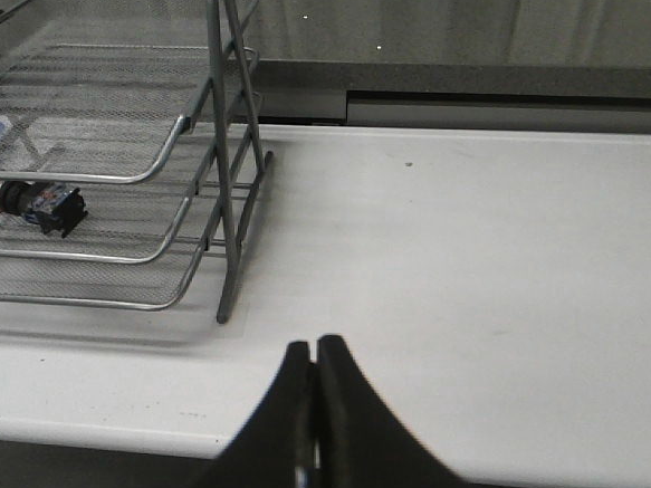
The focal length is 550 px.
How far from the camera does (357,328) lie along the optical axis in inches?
19.27

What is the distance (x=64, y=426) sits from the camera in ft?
1.369

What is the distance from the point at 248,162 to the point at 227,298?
222 mm

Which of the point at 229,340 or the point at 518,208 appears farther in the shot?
the point at 518,208

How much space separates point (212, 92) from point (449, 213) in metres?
0.298

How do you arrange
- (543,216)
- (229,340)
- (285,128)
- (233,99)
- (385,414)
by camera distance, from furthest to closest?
(285,128)
(543,216)
(233,99)
(229,340)
(385,414)

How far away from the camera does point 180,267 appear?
1.741 ft

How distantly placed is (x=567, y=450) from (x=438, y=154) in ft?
1.299

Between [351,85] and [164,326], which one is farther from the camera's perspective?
[351,85]

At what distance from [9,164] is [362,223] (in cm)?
34.0

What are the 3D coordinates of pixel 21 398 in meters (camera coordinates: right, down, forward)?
(-0.240, 0.122, 0.435)

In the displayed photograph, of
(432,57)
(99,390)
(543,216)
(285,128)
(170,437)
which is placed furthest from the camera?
(285,128)

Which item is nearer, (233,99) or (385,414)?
(385,414)

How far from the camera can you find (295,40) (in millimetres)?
753

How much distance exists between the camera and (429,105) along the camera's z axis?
2.408 feet

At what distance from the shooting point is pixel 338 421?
0.083 metres

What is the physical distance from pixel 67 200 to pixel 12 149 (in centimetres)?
5.5

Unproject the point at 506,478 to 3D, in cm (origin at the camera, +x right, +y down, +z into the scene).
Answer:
(12.6, 16.3, 39.5)

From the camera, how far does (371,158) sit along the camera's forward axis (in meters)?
0.697

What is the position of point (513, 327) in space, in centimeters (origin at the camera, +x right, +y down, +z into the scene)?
(16.4, 7.3, 49.1)

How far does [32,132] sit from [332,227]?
11.76 inches

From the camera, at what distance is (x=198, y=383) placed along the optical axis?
1.464ft

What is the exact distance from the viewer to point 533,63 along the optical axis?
68.8cm
